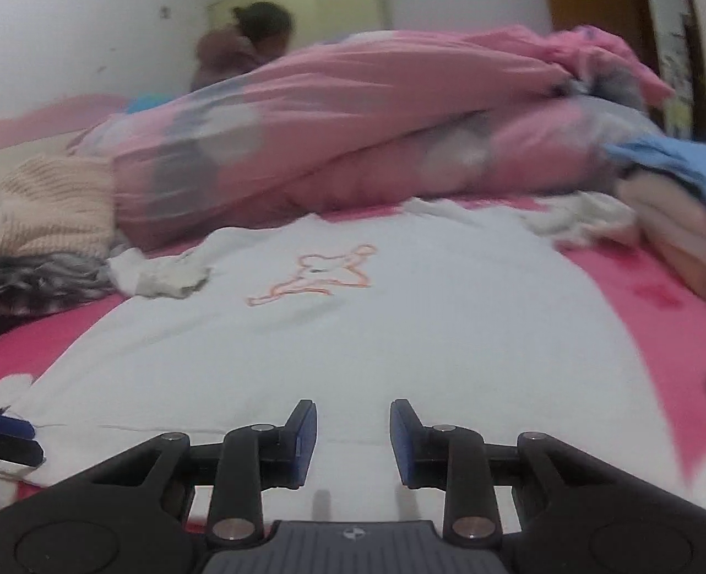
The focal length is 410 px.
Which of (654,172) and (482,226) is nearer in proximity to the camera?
(654,172)

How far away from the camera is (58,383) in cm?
29.5

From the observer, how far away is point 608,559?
42mm

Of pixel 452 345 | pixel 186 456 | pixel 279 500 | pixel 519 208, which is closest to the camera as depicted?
pixel 186 456

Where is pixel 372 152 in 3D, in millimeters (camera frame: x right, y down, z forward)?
(35, -246, 725)

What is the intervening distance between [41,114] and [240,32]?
2.603 feet

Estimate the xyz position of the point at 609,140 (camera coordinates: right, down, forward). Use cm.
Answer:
(47.5, -28.0, 62.3)

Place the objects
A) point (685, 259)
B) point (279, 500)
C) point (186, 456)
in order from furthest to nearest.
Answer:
point (685, 259) → point (279, 500) → point (186, 456)

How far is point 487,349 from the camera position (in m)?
0.25

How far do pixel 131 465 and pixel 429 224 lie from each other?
545 millimetres

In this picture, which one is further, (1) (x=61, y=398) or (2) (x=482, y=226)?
(2) (x=482, y=226)

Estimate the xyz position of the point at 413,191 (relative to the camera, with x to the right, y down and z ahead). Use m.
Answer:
(0.110, -0.174, 0.729)

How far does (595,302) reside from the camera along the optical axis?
27.8 centimetres

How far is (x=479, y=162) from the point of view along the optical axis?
683 mm

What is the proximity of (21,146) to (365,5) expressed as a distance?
6.016ft

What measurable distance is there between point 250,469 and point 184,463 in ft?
0.05

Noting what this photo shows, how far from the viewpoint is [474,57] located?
0.61m

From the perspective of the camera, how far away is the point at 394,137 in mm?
707

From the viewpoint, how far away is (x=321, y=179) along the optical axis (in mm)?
748

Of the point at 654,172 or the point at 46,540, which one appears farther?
the point at 654,172

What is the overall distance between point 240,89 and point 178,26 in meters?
1.70

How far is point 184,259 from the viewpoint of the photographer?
0.66m

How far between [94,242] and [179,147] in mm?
229
